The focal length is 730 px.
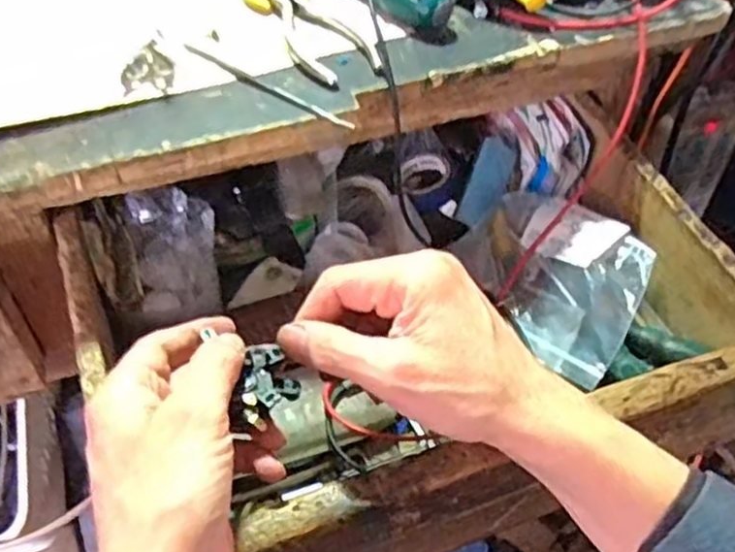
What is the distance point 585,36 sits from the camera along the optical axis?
0.465 meters

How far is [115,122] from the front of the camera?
0.396 m

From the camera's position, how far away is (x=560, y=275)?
51.9 centimetres

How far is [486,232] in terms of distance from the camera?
1.845 ft

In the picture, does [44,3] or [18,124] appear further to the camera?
[44,3]

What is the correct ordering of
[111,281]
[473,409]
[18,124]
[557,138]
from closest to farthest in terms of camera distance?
1. [473,409]
2. [18,124]
3. [111,281]
4. [557,138]

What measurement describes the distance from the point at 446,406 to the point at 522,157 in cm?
30.7

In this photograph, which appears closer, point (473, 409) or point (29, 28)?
point (473, 409)

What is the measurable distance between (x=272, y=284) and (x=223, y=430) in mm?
240

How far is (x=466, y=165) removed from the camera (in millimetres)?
571

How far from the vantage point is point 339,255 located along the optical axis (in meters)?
0.540

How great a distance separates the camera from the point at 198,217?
493 mm

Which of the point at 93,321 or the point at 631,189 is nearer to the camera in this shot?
the point at 93,321

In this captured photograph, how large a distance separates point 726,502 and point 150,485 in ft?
0.792

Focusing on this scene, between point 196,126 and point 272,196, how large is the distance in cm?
14.8

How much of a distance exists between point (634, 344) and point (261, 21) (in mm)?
320

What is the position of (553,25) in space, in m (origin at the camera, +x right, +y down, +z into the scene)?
(0.117, -0.159, 0.466)

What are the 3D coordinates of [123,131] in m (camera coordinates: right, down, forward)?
(-0.134, -0.079, 0.391)

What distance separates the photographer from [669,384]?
39.8cm

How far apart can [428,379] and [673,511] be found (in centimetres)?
11.8

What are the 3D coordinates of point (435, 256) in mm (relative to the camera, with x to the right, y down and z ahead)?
(32, -9, 348)

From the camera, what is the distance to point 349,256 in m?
0.537

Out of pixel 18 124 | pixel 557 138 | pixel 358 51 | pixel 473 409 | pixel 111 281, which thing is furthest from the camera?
pixel 557 138
